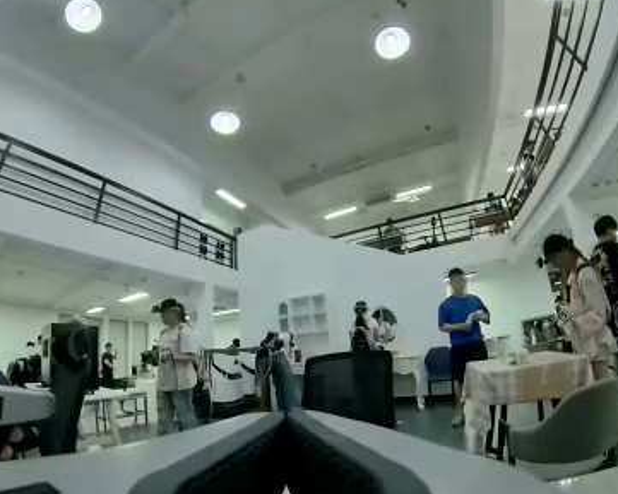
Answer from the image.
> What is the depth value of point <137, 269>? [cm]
360.3cm
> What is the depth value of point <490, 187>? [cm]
688.4cm
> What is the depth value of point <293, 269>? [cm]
475.6cm
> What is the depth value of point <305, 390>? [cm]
121.6cm
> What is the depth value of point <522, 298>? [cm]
491.3cm
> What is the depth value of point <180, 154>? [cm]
489.3cm
